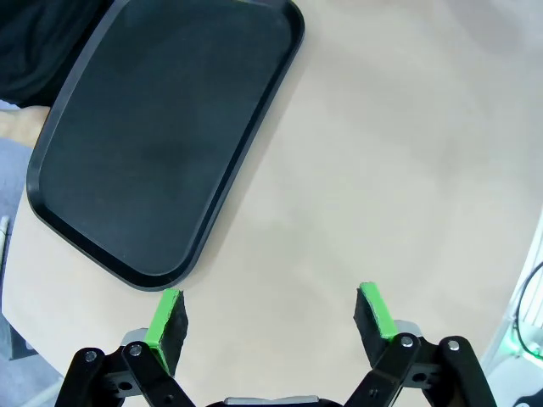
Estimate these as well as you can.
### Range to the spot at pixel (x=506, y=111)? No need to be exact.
0.26 meters

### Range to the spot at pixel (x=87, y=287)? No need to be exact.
0.30 meters

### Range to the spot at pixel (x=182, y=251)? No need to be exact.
0.29 meters

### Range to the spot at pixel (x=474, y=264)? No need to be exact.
0.26 meters

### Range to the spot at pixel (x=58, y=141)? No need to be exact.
0.31 meters

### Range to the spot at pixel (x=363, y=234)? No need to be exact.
0.27 meters

